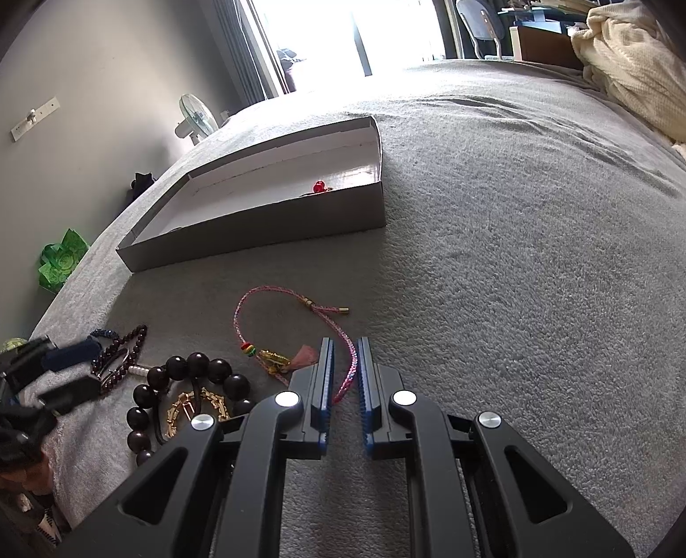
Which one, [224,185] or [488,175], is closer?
[488,175]

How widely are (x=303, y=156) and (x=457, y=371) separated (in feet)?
1.039

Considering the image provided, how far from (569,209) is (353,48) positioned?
2823 mm

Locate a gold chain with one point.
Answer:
[191,409]

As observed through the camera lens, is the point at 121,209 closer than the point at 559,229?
No

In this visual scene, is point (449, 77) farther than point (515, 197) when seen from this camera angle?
Yes

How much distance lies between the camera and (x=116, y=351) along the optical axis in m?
0.169

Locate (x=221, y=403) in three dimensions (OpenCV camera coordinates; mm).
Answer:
(-62, 63, 118)

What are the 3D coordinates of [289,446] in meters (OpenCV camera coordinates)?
(-0.015, 0.045, 0.063)

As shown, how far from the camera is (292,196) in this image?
0.259 m

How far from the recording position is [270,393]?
0.404 feet

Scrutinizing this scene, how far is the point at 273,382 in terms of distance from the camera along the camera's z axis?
0.417 feet

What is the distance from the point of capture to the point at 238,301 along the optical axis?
17.4 centimetres

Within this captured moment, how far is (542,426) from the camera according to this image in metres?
0.077

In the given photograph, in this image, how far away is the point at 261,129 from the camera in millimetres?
556

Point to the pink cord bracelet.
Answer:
[275,318]

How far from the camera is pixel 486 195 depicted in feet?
0.601

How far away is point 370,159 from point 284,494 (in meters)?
0.292

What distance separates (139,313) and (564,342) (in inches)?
12.13

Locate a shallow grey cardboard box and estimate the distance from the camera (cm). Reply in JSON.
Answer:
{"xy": [266, 221], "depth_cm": 19.1}

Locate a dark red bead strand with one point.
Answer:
(120, 354)
